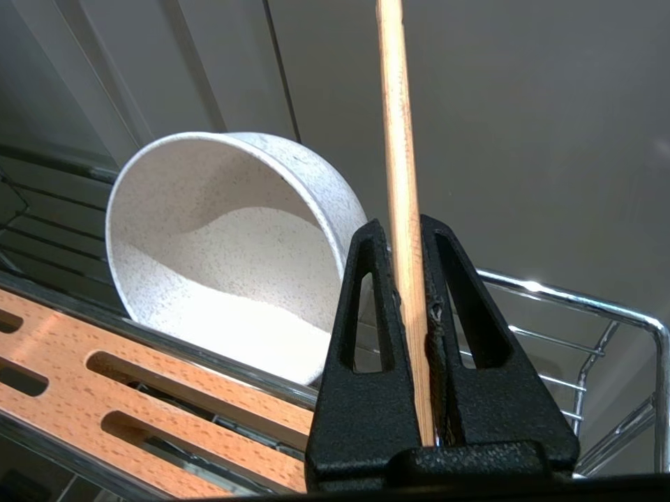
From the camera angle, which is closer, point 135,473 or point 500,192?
point 135,473

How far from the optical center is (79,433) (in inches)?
6.61

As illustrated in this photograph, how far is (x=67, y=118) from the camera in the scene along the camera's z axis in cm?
30.5

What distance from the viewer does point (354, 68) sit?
0.904 feet

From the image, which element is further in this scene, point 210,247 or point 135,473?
point 210,247

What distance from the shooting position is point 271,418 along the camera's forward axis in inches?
6.20

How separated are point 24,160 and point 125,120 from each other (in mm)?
87

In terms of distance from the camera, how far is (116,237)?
0.708 ft

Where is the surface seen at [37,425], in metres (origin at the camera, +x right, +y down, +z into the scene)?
(-0.107, 0.063, 0.173)

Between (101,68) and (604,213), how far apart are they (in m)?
0.310

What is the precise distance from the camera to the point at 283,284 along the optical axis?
245mm

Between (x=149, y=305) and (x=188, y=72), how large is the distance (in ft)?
0.595

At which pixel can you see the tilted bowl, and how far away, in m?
(229,259), 0.250 m

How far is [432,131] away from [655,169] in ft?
0.415

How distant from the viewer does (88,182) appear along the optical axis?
1.063 ft

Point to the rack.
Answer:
[661, 363]

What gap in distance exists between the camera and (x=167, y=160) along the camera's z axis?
200 mm

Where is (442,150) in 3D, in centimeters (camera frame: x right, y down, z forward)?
(6.9, -6.5, 28.9)

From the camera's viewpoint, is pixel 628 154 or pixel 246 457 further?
pixel 628 154
